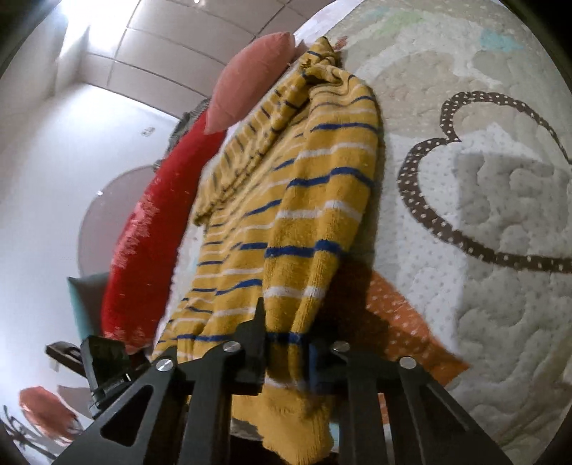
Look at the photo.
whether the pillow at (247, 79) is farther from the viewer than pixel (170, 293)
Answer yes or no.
no
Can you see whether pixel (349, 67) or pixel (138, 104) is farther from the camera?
pixel (138, 104)
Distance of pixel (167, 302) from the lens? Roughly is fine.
61 cm
